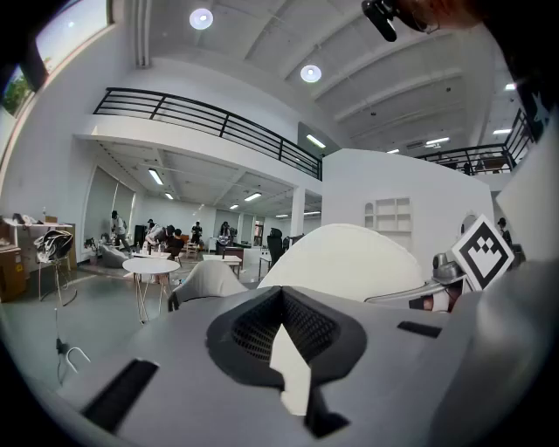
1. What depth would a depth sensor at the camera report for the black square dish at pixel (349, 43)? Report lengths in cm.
not in frame
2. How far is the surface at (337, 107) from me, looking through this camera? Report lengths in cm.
387
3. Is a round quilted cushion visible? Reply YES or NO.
NO
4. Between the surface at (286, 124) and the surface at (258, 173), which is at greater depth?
surface at (286, 124)
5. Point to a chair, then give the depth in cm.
(205, 282), 82 centimetres
